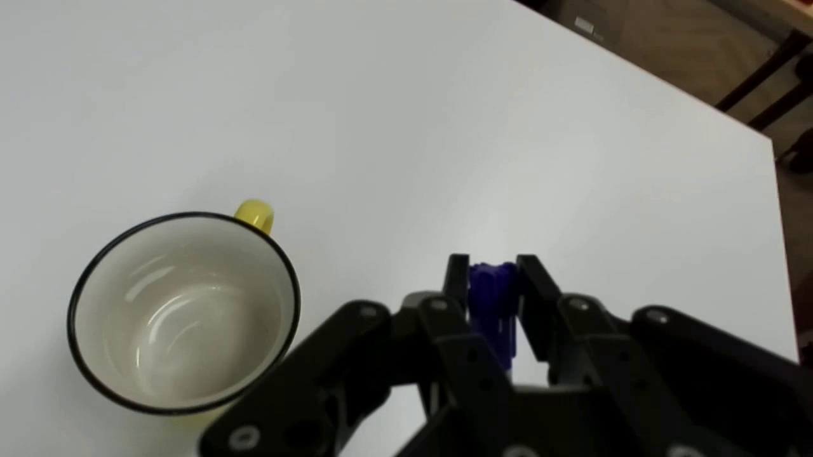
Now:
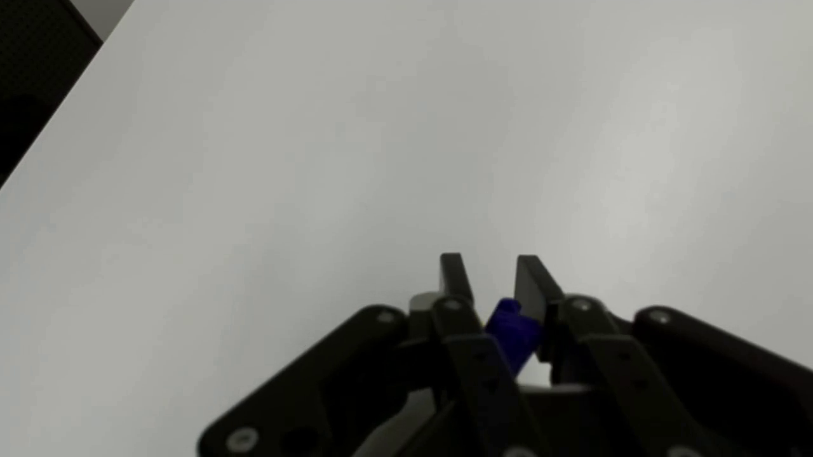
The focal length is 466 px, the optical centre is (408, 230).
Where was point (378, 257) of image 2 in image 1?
[227, 168]
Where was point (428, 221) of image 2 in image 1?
[276, 157]
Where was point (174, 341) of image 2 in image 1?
[22, 171]
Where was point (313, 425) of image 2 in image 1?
on the gripper
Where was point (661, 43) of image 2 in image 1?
[492, 103]
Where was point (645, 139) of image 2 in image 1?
[453, 160]
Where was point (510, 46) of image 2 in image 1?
[390, 61]
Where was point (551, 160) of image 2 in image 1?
[384, 149]
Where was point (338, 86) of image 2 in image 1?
[246, 33]
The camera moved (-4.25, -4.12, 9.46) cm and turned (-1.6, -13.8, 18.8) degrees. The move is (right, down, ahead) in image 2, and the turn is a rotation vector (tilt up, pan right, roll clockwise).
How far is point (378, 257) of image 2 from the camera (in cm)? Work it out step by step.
In image 1: (227, 168)
Lens distortion: small
With the camera's turn undone = (227, 168) rotated by (1.6, 13.8, -18.8) degrees = (334, 200)
Parallax in y = 200 − 257 = -57 px
Pixels from centre = 200 − 230 = -30 px
Depth = (focal length × move down − pixels from centre × move ahead) / parallax = (466 × (-4.12) − (-30) × 9.46) / (-57) = (-1919.92 − (-283.8)) / (-57) = -1636.12 / (-57) = 28.7 cm
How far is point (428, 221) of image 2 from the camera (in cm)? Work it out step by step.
In image 1: (276, 157)
Lens distortion: small
With the camera's turn undone = (276, 157) rotated by (1.6, 13.8, -18.8) degrees = (372, 174)
Parallax in x = 372 − 428 = -56 px
Pixels from centre = 372 − 408 = -36 px
Depth = (focal length × move right − pixels from centre × move ahead) / parallax = (466 × (-4.25) − (-36) × 9.46) / (-56) = (-1980.5 − (-340.56)) / (-56) = -1639.94 / (-56) = 29.3 cm
